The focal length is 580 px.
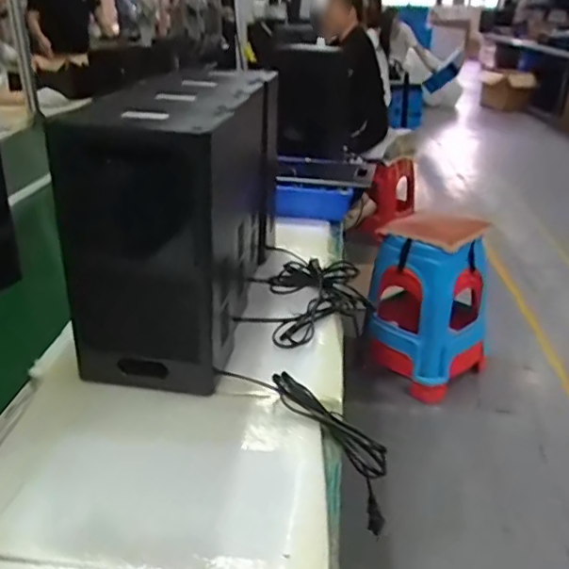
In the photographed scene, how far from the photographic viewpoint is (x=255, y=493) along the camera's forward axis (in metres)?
0.632

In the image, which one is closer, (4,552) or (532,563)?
(4,552)

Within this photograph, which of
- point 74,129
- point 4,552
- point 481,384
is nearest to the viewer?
point 4,552

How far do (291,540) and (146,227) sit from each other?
379 millimetres

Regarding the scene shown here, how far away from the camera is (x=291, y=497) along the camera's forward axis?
2.051ft

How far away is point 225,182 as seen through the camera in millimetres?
1003

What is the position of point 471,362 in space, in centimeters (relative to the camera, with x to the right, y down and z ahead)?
(65.8, 27.3, 205.3)

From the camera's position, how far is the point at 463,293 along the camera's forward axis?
78.55 inches

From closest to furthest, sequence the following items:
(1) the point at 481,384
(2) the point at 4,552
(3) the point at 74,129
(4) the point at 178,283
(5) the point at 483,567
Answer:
1. (2) the point at 4,552
2. (3) the point at 74,129
3. (4) the point at 178,283
4. (5) the point at 483,567
5. (1) the point at 481,384

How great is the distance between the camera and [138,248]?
27.76 inches

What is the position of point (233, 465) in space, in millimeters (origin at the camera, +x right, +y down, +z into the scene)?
(-59, 207, 667)

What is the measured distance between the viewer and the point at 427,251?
6.258ft

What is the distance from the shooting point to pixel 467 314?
2.049 meters

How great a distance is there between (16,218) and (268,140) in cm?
48.9

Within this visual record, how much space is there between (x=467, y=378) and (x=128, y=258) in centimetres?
161.1

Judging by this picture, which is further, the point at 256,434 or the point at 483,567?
the point at 483,567

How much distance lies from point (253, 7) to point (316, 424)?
1910 mm

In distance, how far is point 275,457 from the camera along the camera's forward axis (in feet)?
2.253

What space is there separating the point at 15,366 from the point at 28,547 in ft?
1.932

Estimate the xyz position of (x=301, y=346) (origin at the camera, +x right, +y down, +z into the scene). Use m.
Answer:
(0.027, 0.094, 0.892)

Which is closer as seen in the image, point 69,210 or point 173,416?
point 69,210

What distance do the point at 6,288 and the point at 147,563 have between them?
69.0cm

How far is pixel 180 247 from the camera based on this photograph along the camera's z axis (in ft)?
2.288
